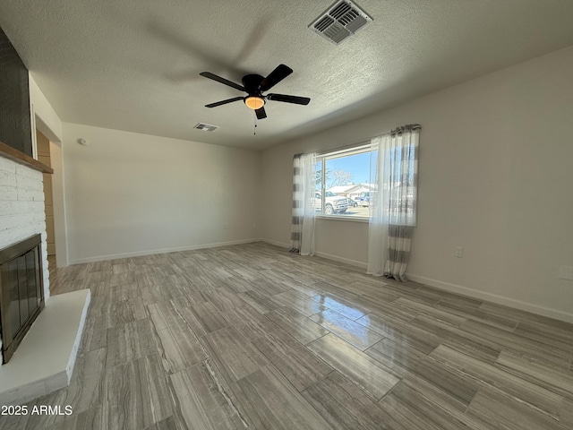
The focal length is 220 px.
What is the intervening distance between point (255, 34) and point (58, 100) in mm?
3051

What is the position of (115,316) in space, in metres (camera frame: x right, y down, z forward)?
(-1.68, 1.00, 2.17)

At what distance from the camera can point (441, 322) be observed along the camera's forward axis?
2.08 metres

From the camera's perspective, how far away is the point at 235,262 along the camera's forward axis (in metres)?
4.11

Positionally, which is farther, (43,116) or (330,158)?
(330,158)

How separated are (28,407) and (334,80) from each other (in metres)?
3.52

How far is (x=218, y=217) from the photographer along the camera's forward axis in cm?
561

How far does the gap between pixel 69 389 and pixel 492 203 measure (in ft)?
12.9

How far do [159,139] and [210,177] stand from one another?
1312 mm

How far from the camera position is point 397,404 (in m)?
1.24

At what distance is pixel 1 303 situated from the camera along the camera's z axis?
1.35 meters

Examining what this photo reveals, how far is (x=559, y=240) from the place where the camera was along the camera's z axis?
82.6 inches

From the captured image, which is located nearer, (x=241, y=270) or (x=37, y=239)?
(x=37, y=239)

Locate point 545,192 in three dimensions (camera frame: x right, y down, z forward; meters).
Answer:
(2.52, -0.22, 2.15)

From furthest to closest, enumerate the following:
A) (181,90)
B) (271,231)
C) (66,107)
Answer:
(271,231) → (66,107) → (181,90)

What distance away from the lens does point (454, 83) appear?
104 inches

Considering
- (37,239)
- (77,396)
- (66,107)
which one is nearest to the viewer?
(77,396)

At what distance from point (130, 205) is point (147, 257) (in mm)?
1114

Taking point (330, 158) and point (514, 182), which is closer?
point (514, 182)

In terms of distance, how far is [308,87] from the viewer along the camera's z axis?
270cm

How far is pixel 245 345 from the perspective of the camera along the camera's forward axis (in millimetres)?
1754

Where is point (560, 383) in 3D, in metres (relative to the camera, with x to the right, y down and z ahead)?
(1.72, 1.06, 1.38)

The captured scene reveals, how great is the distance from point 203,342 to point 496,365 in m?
2.15
